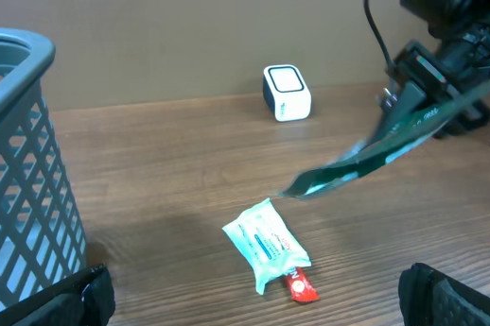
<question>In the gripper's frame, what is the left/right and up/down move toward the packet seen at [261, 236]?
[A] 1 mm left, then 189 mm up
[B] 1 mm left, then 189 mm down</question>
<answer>[B]</answer>
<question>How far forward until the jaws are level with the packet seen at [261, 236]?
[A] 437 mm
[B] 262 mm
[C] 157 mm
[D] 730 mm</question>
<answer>[B]</answer>
